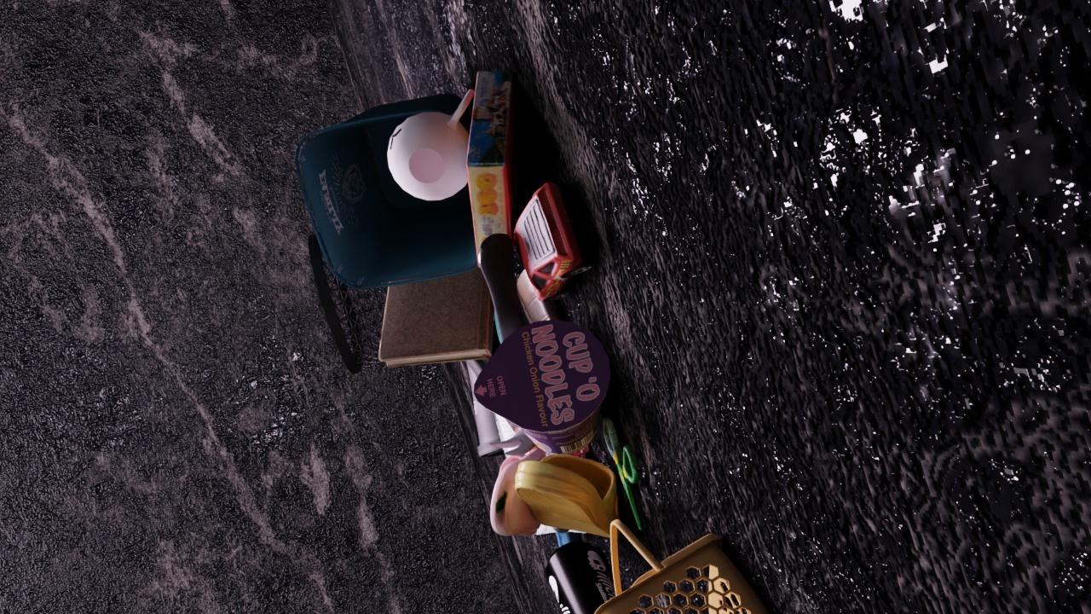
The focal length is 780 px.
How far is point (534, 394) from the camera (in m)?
0.760
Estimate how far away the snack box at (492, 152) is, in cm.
80.0
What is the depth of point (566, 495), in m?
0.834
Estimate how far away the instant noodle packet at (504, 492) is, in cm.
115.0
